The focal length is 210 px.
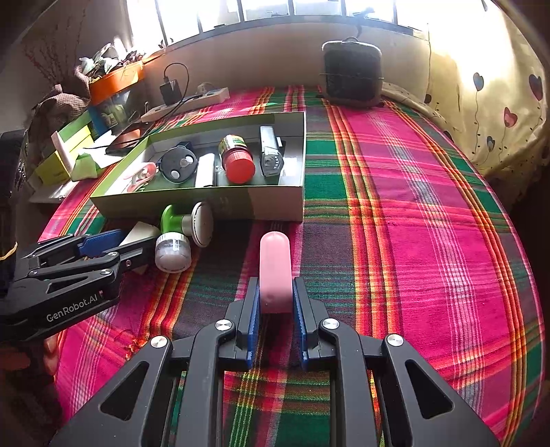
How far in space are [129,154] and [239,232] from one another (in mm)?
220

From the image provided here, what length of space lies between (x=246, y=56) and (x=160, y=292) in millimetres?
619

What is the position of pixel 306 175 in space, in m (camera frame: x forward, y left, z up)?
(0.200, -0.032, 0.054)

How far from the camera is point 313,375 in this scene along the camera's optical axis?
93 mm

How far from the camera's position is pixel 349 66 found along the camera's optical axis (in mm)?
273

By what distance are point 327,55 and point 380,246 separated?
35.3cm

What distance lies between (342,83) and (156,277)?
0.408 m

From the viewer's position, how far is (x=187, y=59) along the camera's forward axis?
1.510ft

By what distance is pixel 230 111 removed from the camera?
36.7cm

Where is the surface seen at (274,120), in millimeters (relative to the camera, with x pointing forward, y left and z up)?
(236, -1, 136)

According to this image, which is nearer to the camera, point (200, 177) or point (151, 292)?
point (151, 292)

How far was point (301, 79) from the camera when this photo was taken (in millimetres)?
472

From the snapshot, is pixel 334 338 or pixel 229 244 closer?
pixel 334 338

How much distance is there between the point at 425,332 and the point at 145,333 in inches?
7.28

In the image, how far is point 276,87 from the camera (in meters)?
0.477

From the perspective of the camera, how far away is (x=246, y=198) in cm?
15.0

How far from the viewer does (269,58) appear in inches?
17.35

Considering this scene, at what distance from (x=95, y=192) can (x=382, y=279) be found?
0.301 meters

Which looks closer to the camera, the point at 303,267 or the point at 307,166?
the point at 303,267

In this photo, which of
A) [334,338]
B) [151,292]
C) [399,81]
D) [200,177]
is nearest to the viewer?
[334,338]

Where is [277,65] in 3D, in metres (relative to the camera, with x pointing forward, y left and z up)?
(0.452, -0.010, 0.455)

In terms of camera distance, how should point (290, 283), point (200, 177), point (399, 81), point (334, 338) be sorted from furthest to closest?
point (399, 81), point (200, 177), point (290, 283), point (334, 338)

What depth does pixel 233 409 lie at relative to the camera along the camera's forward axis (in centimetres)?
8.4
